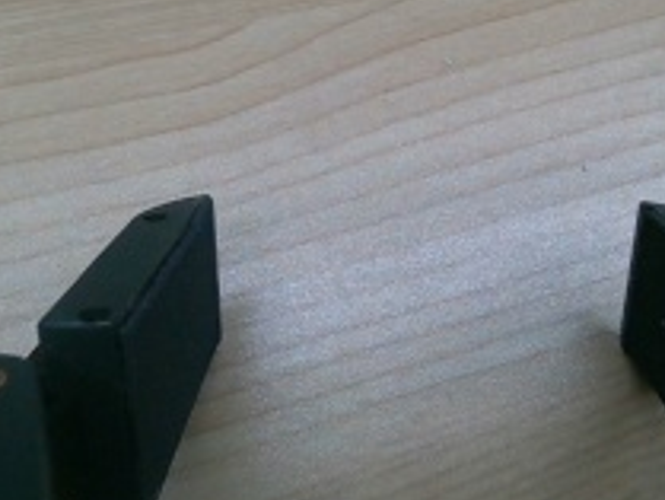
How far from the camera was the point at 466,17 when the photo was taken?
5.42 inches

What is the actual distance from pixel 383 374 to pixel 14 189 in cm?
7.1

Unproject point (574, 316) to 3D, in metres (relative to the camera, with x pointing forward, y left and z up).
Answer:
(0.109, -0.039, -0.011)

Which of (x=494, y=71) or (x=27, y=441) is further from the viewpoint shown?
(x=494, y=71)

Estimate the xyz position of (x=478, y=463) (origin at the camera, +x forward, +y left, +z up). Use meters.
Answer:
(0.100, -0.021, -0.030)

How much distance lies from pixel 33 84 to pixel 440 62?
0.257 ft

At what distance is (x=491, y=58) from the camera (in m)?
0.133

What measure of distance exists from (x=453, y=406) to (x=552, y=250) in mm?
32

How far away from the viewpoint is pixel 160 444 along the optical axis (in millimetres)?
76

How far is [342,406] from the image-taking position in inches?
4.10

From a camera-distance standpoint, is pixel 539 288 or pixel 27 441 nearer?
pixel 27 441

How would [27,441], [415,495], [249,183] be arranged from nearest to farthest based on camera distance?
[27,441], [415,495], [249,183]

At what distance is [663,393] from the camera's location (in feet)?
0.289

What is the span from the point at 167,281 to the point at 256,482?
0.125 ft

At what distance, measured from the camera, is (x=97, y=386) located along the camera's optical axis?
0.069 metres

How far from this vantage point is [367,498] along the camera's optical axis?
99 mm

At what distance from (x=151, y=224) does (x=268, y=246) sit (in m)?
0.031

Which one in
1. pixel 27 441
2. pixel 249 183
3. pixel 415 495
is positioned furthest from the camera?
pixel 249 183

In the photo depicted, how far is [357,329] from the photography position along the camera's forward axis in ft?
0.359

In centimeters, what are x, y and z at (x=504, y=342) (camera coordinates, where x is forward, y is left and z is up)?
(10.8, -2.7, -1.4)

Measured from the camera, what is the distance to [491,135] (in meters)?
0.125

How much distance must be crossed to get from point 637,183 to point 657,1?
0.152 ft

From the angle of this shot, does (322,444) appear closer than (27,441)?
No
